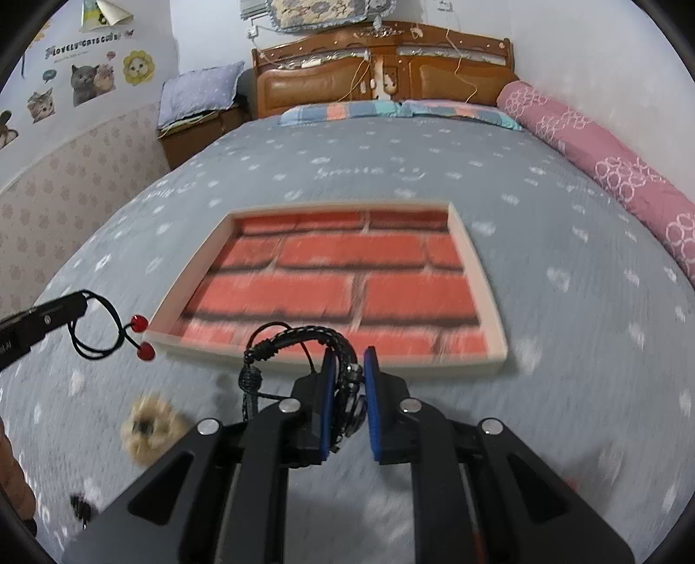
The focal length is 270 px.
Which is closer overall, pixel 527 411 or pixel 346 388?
pixel 346 388

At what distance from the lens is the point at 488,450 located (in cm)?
5.1

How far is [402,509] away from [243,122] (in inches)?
80.31

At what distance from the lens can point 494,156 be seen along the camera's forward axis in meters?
0.627

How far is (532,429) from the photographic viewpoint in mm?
151

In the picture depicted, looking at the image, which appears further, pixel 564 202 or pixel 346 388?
pixel 564 202

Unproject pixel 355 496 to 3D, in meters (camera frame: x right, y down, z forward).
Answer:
(0.005, 0.143, 0.139)

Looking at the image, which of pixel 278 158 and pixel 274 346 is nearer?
pixel 274 346

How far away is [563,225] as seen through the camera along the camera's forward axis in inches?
13.59

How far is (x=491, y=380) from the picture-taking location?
7.51 inches

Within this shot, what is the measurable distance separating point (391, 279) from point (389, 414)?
0.220 m

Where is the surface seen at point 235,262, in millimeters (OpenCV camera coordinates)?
(-150, -29, 333)

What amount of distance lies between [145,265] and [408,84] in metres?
1.690

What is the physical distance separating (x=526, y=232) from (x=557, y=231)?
73 millimetres

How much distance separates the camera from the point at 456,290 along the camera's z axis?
0.265 metres

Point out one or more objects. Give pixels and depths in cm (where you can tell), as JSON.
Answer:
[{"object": "red brick-pattern floor", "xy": [481, 277], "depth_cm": 23.1}, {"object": "dark pendant", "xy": [80, 509]}, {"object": "wooden headboard", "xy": [382, 65], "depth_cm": 124.6}, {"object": "cream scrunchie", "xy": [149, 427], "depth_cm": 15.9}, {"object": "black braided bracelet", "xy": [299, 336]}]

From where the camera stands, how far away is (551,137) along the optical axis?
757 millimetres

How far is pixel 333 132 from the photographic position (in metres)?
0.894
